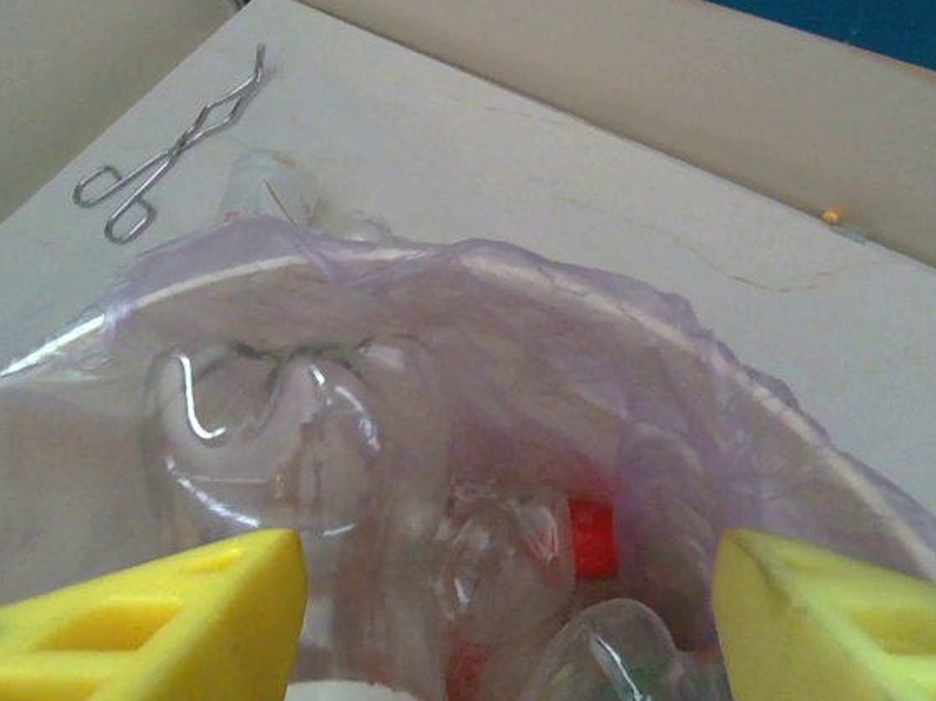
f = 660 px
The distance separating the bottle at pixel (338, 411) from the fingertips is 8.8 cm.
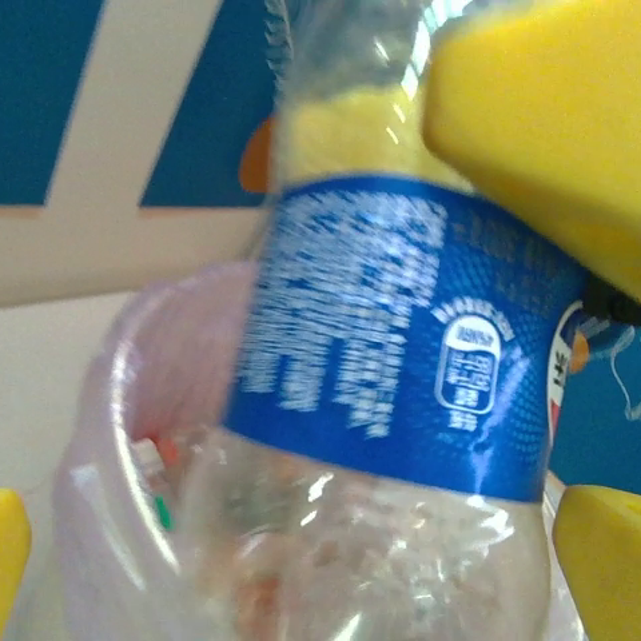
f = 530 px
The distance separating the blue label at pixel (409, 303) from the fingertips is 4.6 cm.
